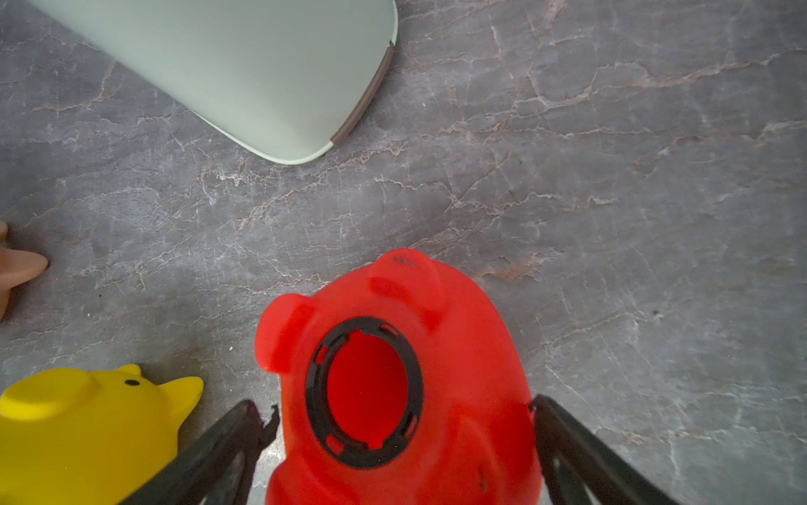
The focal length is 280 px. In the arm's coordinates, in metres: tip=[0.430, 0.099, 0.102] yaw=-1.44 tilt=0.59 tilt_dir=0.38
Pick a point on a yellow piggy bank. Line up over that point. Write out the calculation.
Yellow piggy bank: pixel (88, 426)
Where the gripper would land: (396, 412)
Gap right in the picture ≈ -0.166 m
Gap up in the picture ≈ -0.030 m
Picture right, in the arm's axes = (cos(yaw), sin(yaw)) = (cos(-1.44), sin(-1.44)) = (0.130, -0.991)
Picture up, in the arm's axes = (-sin(yaw), cos(yaw)) = (0.991, 0.130)
Move = gap right · picture right + gap up · picture up = -0.166 · (0.130, -0.991) + (-0.030) · (0.991, 0.130) = (-0.051, 0.161) m
Goal = tip + move = (0.430, 0.099) + (-0.051, 0.161) = (0.379, 0.260) m
Distance to move = √((-0.051)² + 0.161²) = 0.169 m
Already lined up (within 0.02 m)? 0.169 ≥ 0.02, so no
